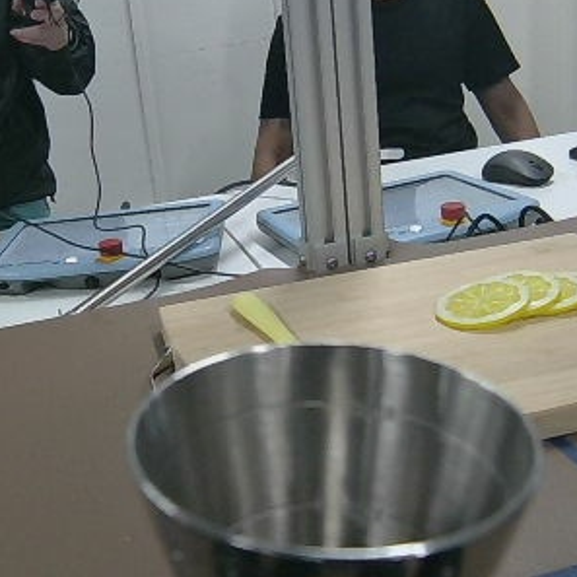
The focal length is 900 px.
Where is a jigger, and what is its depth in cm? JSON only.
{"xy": [335, 488], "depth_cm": 15.9}
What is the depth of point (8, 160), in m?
1.57
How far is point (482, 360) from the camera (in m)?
0.51
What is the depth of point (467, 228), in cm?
103.0
